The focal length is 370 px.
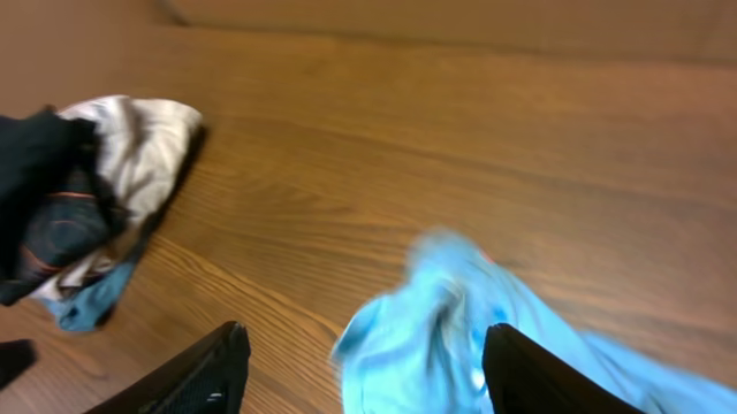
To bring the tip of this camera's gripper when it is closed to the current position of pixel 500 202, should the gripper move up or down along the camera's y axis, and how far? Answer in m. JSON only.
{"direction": "up", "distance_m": 0.037}

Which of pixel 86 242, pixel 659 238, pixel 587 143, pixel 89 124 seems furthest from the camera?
pixel 89 124

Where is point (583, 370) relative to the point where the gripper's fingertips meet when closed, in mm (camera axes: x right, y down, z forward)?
(157, 84, 171)

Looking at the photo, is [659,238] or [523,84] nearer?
[659,238]

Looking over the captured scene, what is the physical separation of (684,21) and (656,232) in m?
0.199

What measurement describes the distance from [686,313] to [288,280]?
1.150 ft

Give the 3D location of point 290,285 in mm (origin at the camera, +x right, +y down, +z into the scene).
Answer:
(-80, 86, 402)

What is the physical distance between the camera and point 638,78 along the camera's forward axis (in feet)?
1.240

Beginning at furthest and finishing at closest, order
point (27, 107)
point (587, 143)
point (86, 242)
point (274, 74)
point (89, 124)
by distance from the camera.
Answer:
1. point (27, 107)
2. point (274, 74)
3. point (89, 124)
4. point (86, 242)
5. point (587, 143)

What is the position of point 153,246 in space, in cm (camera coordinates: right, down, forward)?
(-28.3, 5.5, 49.7)

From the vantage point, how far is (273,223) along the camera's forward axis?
448 millimetres

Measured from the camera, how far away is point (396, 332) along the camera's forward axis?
0.329 meters

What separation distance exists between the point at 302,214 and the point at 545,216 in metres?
0.259

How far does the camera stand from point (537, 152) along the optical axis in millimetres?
378

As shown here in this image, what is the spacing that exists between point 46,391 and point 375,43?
61.3cm

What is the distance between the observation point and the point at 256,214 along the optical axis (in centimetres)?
46.3

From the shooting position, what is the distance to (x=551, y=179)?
0.361 m

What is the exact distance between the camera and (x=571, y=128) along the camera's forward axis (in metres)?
0.378

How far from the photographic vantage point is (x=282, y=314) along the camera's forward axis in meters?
0.390

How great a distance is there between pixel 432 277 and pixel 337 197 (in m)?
0.149

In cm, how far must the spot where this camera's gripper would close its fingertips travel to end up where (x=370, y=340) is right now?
26.5

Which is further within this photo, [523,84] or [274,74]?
[274,74]

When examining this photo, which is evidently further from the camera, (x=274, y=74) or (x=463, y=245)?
(x=274, y=74)

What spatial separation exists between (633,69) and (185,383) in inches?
18.80

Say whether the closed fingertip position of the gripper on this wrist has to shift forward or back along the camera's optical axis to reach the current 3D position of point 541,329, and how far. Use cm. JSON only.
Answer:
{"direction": "forward", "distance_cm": 19.1}

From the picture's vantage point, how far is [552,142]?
37.8 centimetres

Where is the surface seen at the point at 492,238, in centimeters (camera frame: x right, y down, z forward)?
(12.1, 3.1, 35.4)
